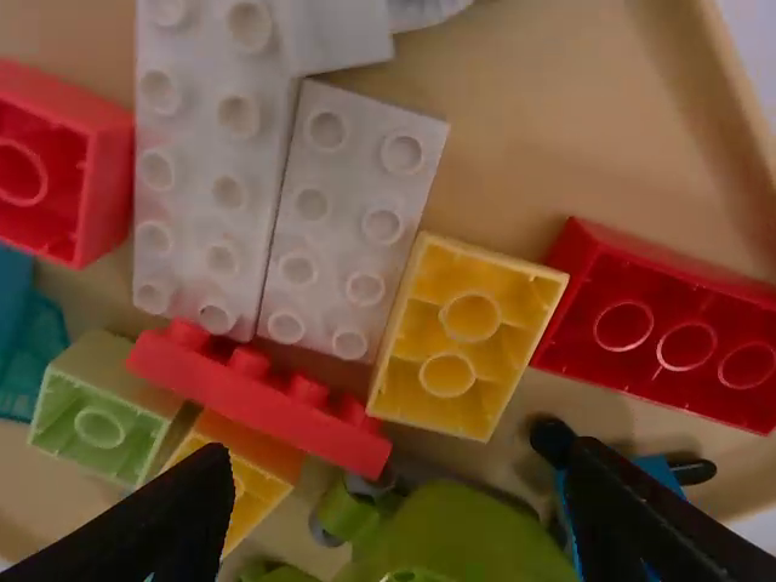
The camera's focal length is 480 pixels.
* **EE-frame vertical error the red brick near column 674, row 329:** Up 2.0 cm
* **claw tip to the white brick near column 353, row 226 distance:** 5.3 cm
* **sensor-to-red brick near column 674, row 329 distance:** 10.4 cm
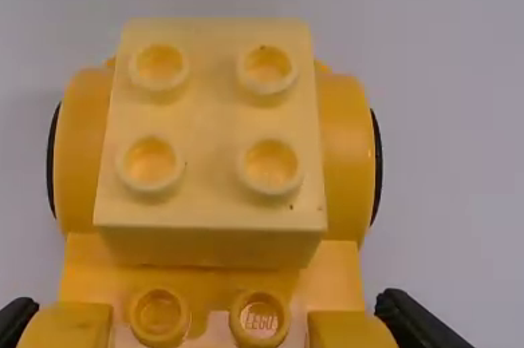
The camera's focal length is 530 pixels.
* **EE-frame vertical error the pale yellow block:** Up 4.0 cm
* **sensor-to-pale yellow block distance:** 8.0 cm
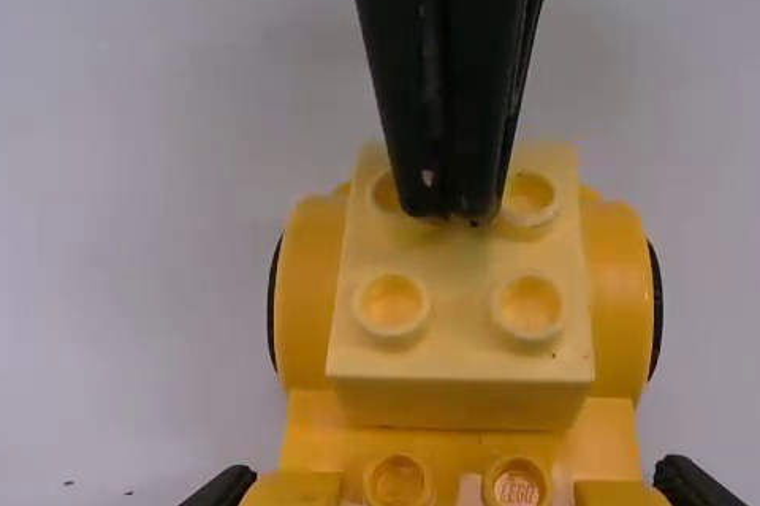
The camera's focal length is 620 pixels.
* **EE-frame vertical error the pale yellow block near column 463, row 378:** Up 2.9 cm
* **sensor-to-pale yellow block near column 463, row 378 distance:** 7.4 cm
